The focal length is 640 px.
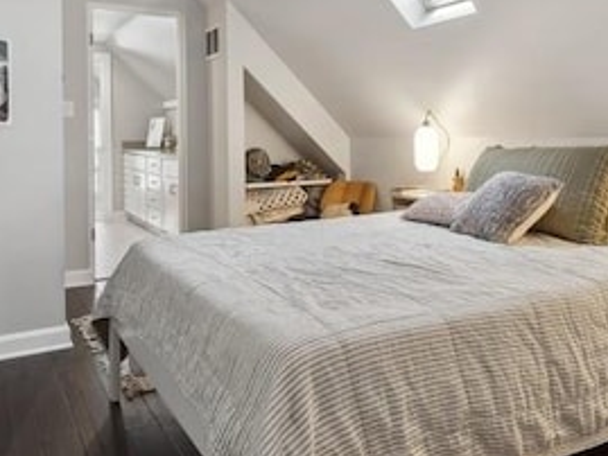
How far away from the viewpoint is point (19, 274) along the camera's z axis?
3.44m

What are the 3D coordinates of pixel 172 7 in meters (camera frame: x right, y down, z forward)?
(-0.98, -1.68, 4.75)

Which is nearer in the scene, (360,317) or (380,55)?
(360,317)

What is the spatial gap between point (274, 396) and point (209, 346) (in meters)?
0.42

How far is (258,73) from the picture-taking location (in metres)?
4.69

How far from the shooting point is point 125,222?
7951mm

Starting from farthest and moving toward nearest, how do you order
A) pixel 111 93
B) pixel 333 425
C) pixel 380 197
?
1. pixel 111 93
2. pixel 380 197
3. pixel 333 425

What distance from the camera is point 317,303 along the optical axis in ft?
6.00

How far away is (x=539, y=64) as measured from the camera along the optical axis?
3.06m

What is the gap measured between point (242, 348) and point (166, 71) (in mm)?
6330

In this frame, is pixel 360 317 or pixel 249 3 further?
pixel 249 3

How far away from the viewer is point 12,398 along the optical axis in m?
2.95

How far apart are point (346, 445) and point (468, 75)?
2565 millimetres

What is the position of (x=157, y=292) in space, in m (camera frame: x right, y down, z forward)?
(-0.50, 0.21, 2.33)

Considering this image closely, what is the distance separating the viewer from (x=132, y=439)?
2.56m

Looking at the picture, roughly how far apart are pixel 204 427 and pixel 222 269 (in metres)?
0.58

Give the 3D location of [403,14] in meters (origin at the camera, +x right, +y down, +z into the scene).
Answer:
(0.57, -1.21, 3.45)

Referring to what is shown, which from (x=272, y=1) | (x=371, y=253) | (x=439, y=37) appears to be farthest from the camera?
(x=272, y=1)

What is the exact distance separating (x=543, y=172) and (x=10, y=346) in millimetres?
2751

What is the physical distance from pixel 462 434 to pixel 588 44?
6.40 feet

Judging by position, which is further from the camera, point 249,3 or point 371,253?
point 249,3

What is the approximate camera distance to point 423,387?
1.59 m

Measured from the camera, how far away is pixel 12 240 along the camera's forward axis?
11.2 feet
